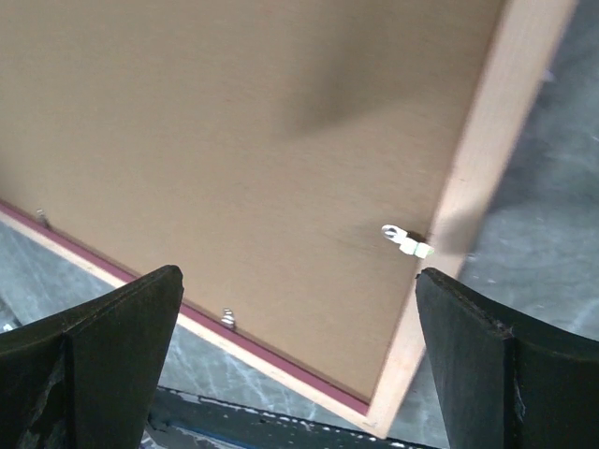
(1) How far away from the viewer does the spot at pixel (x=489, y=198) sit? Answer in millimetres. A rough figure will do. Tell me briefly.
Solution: The scene depth at the spot at pixel (x=489, y=198) is 149mm.
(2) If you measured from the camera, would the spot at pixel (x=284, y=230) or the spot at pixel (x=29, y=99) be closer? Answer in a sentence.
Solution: Between the spot at pixel (x=284, y=230) and the spot at pixel (x=29, y=99), the one that comes first in depth is the spot at pixel (x=284, y=230).
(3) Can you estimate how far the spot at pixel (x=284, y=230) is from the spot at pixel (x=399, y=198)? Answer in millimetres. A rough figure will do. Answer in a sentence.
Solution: A string stretched from the spot at pixel (x=399, y=198) to the spot at pixel (x=284, y=230) would measure 72mm.
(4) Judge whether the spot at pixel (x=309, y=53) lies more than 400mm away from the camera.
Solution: No.
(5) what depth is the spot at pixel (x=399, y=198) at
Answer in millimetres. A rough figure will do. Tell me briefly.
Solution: The spot at pixel (x=399, y=198) sits 178mm from the camera.
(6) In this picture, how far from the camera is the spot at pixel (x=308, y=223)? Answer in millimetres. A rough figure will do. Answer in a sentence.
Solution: The distance between the lens and the spot at pixel (x=308, y=223) is 213mm.
